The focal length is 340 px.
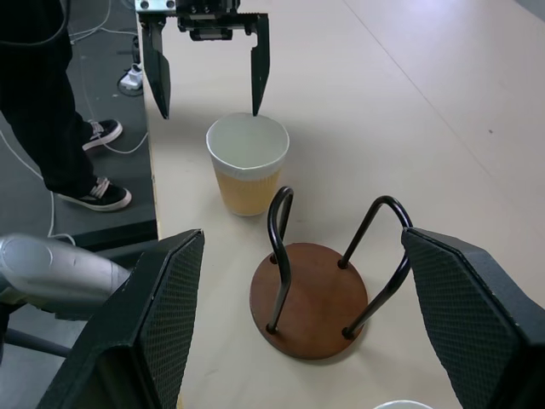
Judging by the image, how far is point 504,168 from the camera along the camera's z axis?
16.53 inches

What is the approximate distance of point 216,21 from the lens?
10.91 inches

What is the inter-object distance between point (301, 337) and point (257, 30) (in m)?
0.256

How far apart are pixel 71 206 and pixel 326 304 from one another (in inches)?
50.78

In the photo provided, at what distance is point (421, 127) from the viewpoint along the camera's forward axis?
455 mm

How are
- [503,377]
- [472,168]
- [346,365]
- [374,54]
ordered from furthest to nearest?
[374,54] → [472,168] → [346,365] → [503,377]

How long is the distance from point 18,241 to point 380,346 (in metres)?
0.441

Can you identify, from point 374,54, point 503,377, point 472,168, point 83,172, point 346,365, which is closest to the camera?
point 503,377

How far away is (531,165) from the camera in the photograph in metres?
0.426

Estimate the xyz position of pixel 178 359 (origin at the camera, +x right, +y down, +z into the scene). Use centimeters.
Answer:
(-2.1, 3.5, 7.7)

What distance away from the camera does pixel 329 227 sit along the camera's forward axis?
1.142ft

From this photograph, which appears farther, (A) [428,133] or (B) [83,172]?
(B) [83,172]

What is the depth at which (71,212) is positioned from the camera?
1.278 meters

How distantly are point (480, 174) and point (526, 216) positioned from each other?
6.9 centimetres

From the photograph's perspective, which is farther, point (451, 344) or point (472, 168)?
point (472, 168)

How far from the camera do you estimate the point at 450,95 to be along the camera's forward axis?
0.504 m

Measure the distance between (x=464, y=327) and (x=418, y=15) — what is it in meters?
0.745

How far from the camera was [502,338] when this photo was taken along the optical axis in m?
0.061

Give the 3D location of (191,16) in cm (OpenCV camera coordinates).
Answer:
(-6.1, -15.3, 26.5)

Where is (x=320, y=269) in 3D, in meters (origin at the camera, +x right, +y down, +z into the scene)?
(0.049, 0.058, 0.312)

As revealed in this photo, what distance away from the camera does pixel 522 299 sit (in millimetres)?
65

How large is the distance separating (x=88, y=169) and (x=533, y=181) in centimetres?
121.6
